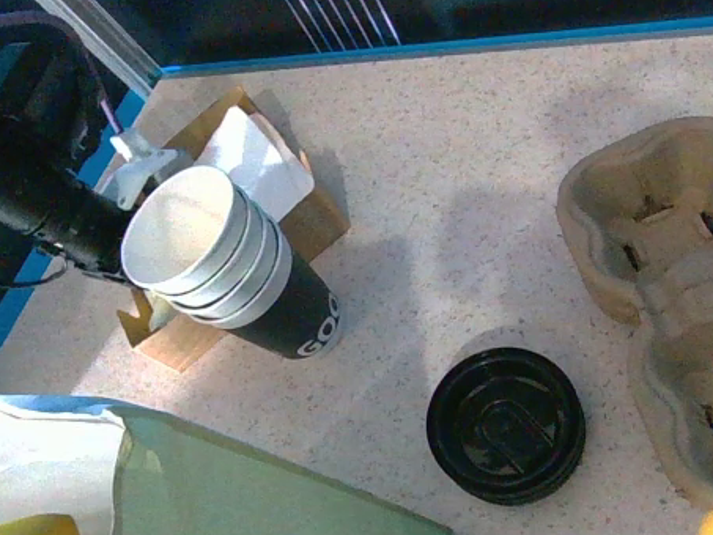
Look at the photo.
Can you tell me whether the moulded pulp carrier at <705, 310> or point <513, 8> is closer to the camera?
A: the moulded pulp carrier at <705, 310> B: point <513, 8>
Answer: A
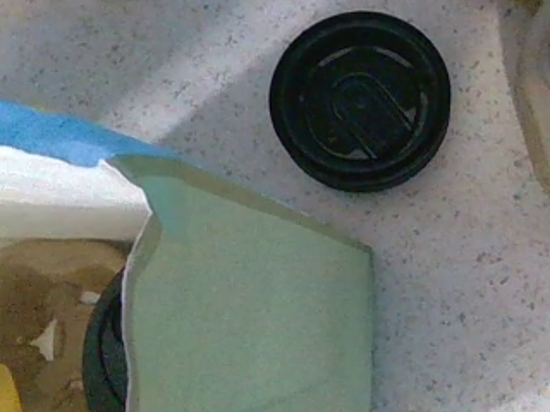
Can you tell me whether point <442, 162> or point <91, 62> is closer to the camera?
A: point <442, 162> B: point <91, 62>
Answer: A
